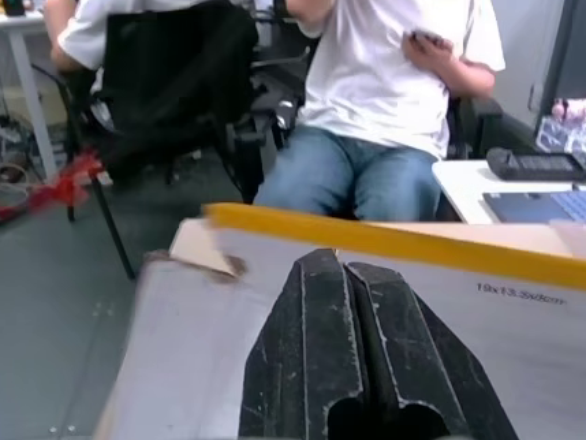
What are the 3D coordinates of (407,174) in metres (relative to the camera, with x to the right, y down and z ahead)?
(0.245, -0.097, 1.153)

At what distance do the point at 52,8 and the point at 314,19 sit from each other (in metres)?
0.73

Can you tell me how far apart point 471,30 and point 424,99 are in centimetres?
19.3

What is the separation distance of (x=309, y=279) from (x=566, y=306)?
0.14m

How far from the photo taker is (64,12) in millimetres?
1424

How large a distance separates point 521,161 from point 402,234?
905 millimetres

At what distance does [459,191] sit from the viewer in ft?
3.14

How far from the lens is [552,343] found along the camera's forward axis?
0.20 meters

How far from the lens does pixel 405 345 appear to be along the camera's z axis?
0.221 ft

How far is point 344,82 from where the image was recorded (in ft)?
4.05

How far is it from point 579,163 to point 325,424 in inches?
40.54

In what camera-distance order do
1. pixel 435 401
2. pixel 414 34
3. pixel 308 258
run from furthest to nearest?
pixel 414 34, pixel 308 258, pixel 435 401

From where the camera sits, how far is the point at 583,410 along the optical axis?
0.712 feet

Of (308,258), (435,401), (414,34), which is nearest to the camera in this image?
(435,401)

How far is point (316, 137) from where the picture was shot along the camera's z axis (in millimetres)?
1245

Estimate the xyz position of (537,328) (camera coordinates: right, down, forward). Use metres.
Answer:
(0.089, 0.039, 0.191)

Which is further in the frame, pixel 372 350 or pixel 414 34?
pixel 414 34

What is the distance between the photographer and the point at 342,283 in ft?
0.26

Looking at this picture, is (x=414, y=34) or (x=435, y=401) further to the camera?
(x=414, y=34)

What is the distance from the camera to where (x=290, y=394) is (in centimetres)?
6.1

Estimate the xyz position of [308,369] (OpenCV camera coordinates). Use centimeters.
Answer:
(0.2, 1.8, 6.2)

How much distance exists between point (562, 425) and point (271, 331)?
8.00 inches
